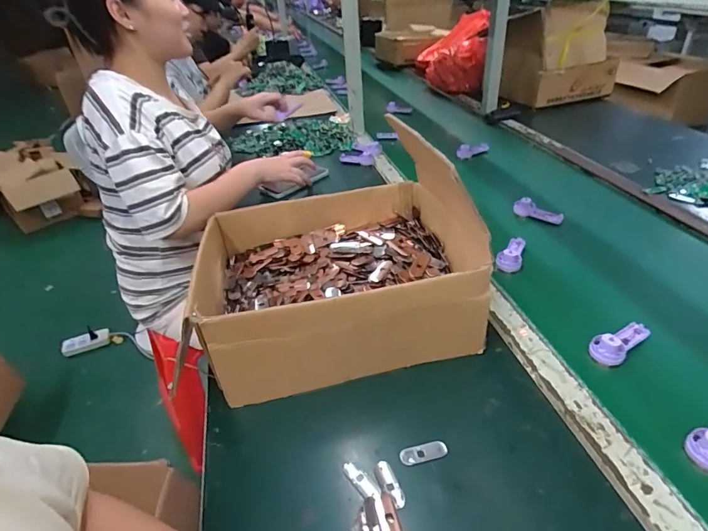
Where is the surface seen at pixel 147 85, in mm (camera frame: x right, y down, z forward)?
(-411, -358, 865)

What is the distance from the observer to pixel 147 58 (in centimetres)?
82.6

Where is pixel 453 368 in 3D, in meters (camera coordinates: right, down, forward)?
(0.127, 0.132, 0.557)

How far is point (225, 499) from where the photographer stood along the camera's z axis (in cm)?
43.9

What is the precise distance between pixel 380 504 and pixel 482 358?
22.8cm

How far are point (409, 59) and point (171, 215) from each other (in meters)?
1.49

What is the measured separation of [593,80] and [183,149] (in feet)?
4.01

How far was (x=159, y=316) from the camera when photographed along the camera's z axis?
3.126 ft

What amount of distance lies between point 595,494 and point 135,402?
54.50 inches

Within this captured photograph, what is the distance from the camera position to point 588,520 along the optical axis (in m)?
0.41

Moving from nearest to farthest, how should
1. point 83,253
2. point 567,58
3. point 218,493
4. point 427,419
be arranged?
point 218,493
point 427,419
point 567,58
point 83,253

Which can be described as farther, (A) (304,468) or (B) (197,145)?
(B) (197,145)

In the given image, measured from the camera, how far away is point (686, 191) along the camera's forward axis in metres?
0.86

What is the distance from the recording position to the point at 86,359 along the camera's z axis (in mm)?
1536

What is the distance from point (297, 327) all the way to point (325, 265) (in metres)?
0.20

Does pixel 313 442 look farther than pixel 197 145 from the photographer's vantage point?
No

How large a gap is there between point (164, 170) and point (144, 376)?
0.95m

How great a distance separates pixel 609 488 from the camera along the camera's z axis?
1.394 feet

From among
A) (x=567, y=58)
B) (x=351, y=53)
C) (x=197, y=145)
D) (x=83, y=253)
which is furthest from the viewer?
(x=83, y=253)

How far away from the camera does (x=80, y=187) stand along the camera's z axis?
224.9 centimetres

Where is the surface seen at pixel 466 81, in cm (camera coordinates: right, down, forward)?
(38.6, -63.0, 149.5)

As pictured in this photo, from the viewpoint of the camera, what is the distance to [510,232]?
0.83 meters
